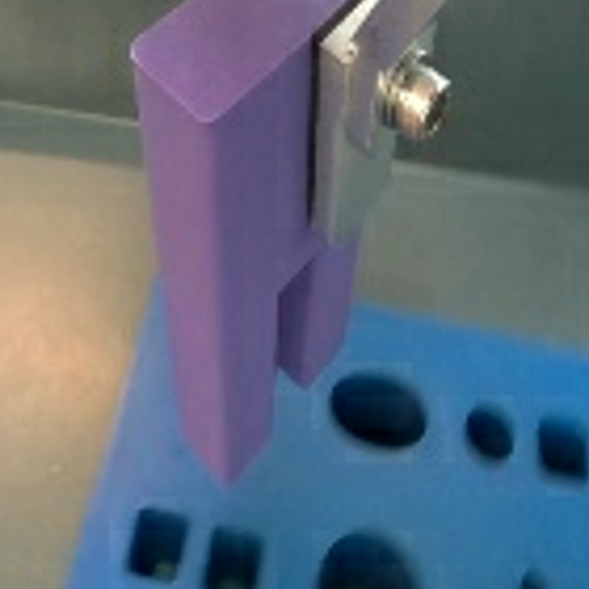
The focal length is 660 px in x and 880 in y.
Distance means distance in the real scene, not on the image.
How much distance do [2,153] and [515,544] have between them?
378 millimetres

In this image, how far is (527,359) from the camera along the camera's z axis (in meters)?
0.323

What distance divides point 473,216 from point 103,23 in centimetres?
26.4

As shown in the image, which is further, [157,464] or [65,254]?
[65,254]

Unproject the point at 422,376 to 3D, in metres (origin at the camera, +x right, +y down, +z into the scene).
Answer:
(0.061, 0.029, 0.317)

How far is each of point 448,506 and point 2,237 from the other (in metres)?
0.302

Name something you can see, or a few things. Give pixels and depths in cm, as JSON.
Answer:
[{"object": "peg", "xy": [241, 199], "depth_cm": 12.5}]

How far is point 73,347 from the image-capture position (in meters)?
0.379

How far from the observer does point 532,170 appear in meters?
0.444

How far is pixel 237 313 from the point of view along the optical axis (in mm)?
143

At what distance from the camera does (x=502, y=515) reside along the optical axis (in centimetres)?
28.6

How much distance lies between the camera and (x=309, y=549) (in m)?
0.276

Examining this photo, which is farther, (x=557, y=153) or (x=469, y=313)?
(x=557, y=153)

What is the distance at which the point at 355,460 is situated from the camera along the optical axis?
0.296m

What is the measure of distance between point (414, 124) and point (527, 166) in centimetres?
35.6

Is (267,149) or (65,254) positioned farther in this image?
(65,254)

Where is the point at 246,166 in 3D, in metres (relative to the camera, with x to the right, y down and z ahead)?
(-0.009, -0.018, 0.121)

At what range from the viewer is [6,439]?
1.145 feet
